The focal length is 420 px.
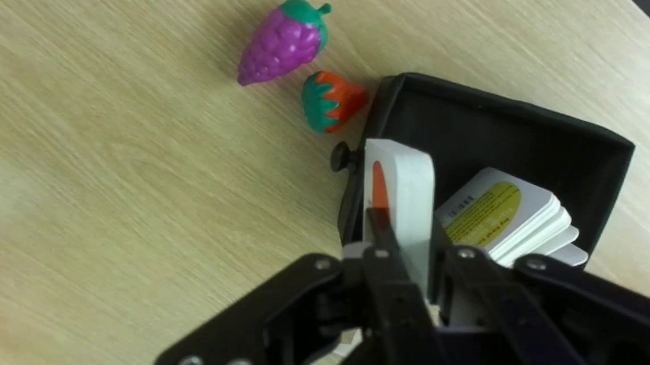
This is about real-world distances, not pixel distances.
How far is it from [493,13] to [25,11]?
359mm

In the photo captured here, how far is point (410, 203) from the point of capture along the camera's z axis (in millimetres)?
153

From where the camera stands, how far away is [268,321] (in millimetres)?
95

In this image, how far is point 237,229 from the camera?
1.189 feet

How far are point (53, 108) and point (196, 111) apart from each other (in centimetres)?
11.6

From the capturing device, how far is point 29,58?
330mm

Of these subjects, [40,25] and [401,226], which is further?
[40,25]

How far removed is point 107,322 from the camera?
384 mm

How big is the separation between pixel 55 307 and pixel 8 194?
0.11m

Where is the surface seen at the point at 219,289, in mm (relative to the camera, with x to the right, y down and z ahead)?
(-95, 97, 376)

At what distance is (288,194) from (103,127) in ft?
0.53

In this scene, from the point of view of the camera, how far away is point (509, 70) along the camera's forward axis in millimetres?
329

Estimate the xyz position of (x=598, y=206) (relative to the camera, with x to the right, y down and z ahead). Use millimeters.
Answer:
(190, 16, 288)

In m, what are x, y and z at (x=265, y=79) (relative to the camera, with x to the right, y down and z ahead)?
(-0.044, -0.077, 0.312)

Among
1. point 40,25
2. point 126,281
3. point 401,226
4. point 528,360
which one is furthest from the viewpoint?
point 126,281

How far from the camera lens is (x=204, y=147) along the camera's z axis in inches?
13.61

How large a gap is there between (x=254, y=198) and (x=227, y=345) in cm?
27.1

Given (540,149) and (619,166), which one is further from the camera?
(540,149)

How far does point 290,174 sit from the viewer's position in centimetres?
35.1

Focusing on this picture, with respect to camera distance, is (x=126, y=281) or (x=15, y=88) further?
(x=126, y=281)

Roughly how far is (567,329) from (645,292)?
0.34 metres

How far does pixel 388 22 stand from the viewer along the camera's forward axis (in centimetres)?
32.2

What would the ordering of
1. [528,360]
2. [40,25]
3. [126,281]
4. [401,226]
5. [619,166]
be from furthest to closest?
[126,281]
[40,25]
[619,166]
[401,226]
[528,360]
